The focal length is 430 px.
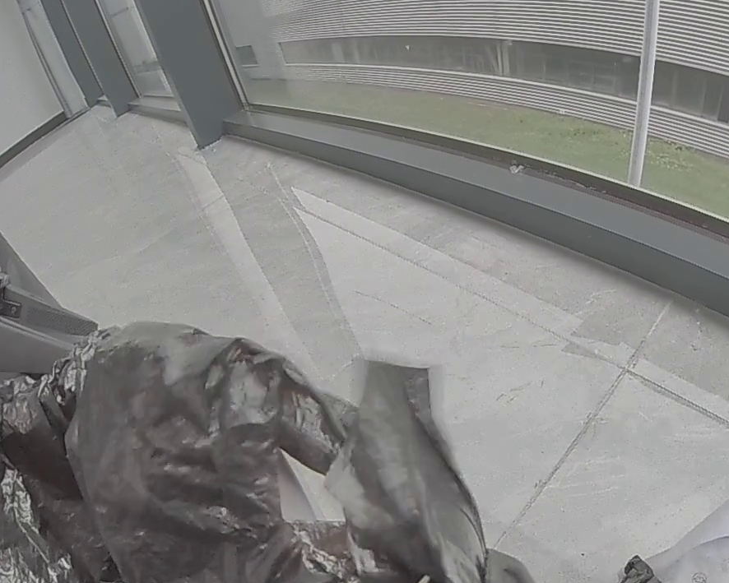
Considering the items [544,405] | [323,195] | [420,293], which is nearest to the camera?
[544,405]

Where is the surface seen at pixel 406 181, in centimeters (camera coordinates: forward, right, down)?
(65.4, 6.0, -16.9)

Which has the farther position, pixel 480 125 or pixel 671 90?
pixel 480 125

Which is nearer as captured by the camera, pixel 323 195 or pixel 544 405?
pixel 544 405

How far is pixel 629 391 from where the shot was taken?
0.310m

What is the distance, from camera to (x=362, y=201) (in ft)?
2.199

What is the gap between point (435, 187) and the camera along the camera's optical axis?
60.0 cm

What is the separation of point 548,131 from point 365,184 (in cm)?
31.5

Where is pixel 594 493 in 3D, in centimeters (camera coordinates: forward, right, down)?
(26.3, 16.6, 15.1)

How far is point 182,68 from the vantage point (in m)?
1.019

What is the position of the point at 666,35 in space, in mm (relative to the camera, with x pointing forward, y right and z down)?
(308, 269, -256)

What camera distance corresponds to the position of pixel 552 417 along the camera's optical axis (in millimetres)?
321

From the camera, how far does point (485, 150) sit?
22.87 inches

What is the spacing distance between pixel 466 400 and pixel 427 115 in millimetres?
467

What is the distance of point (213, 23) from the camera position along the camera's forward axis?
3.259 ft

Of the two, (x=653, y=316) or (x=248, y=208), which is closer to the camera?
(x=653, y=316)

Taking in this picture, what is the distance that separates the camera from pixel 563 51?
40.9cm

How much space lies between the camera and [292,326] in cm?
50.9

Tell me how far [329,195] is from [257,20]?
48.2 cm

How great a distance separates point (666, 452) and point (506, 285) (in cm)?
24.2

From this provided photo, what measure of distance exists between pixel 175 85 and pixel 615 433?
3.929ft

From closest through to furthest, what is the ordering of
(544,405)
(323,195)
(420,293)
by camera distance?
(544,405) < (420,293) < (323,195)

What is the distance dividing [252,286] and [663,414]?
51.4 centimetres
